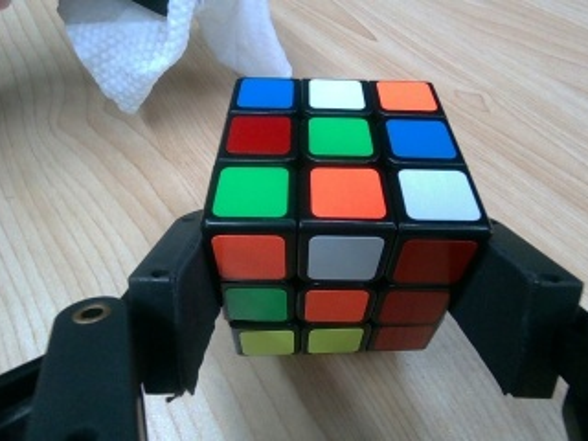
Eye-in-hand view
pixel [511, 245] depth (from camera):
7.1cm
Euclidean pixel [337, 57]–pixel [407, 120]:
16.7cm
closer one (pixel [258, 348], pixel [164, 182]):
pixel [258, 348]
dist pixel [511, 245] to pixel [164, 182]:
15.3cm
pixel [21, 232] depth value:
17.3cm
